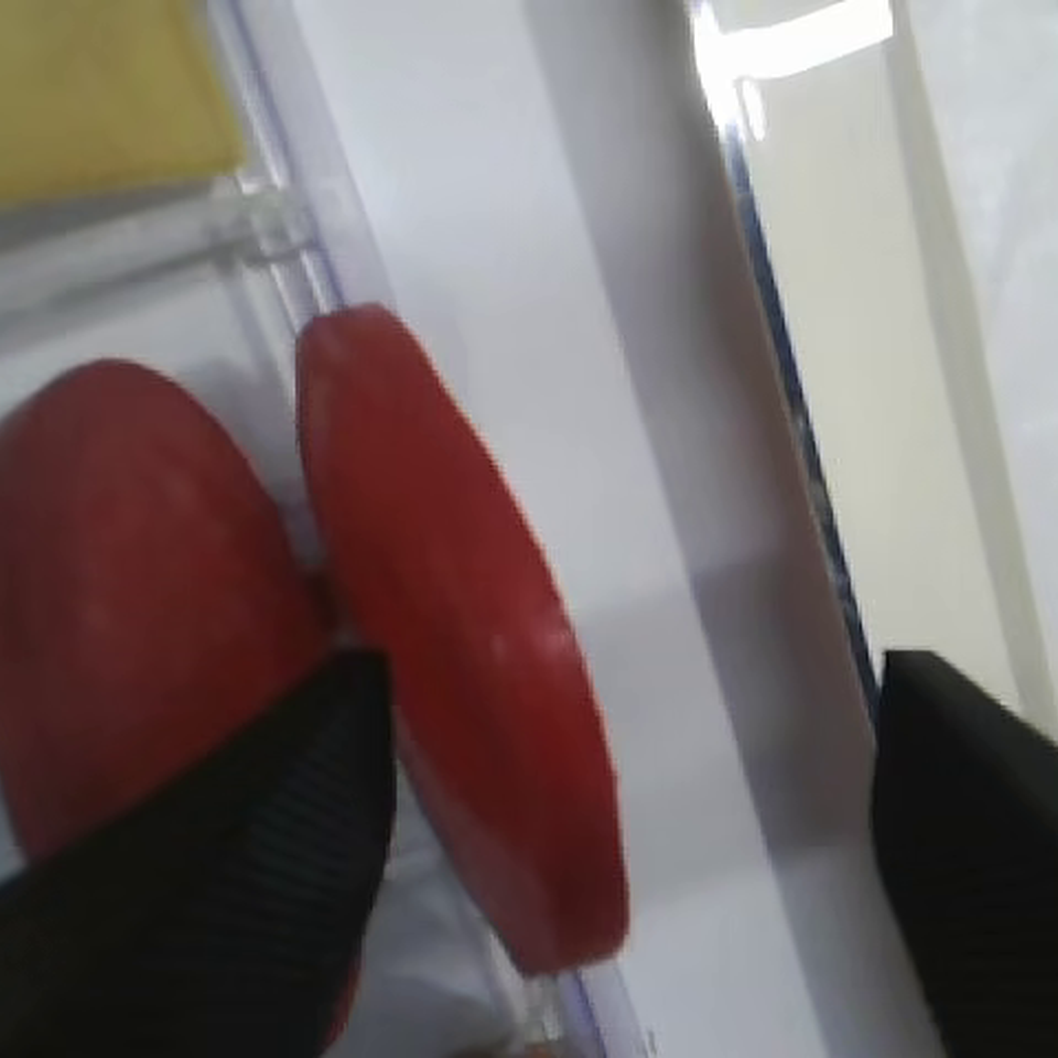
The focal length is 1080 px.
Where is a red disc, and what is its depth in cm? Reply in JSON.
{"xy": [441, 574], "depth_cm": 10.8}
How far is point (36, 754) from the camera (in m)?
0.100
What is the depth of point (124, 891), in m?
0.071
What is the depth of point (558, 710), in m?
0.108
